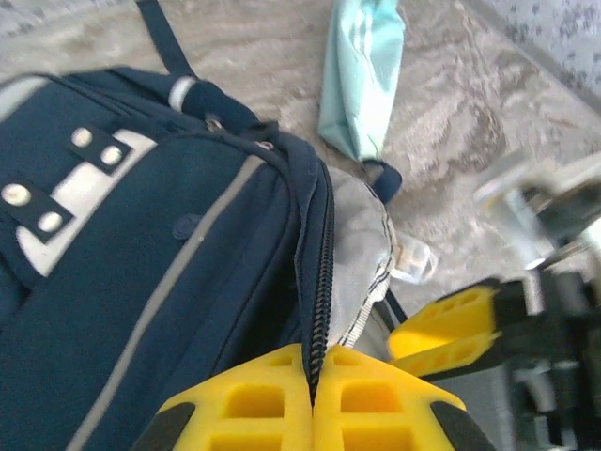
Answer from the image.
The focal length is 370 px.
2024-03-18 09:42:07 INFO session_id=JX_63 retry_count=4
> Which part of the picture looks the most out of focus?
The right side
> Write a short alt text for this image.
Yellow gripper fingers hold the zipped edge of a navy blue bag on a marbled surface.
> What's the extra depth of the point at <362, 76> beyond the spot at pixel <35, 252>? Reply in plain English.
The distance from the camera to the point at <362, 76> exceeds that to the spot at pixel <35, 252> by 4.9 inches.
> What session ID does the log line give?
The session ID is JX_63.
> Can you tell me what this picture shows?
A gripper with yellow fingers is at the zipper of a dark blue bag with grey trim, with a light teal item lying on the mottled surface behind it.
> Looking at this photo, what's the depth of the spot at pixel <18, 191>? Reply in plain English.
In camera coordinates, the spot at pixel <18, 191> has a depth of 10.3 inches.
